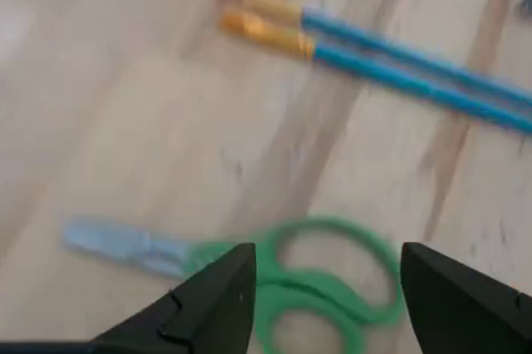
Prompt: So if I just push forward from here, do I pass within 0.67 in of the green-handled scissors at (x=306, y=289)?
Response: No.

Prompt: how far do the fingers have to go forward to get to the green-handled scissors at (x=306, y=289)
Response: 25 mm.

